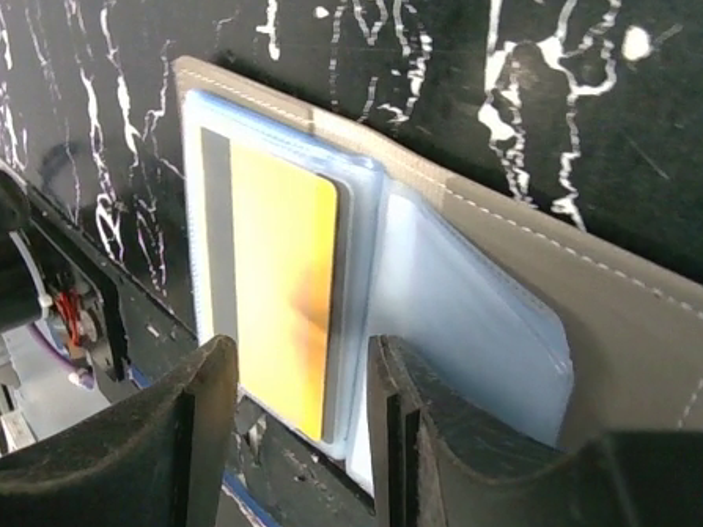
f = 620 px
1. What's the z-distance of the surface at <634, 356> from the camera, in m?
Around 0.11 m.
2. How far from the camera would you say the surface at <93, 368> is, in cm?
Around 40 cm.
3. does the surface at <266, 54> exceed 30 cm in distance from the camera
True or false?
False.
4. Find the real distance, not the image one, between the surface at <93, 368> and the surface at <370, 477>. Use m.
Around 0.28 m.
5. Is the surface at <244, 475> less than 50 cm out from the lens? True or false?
True.
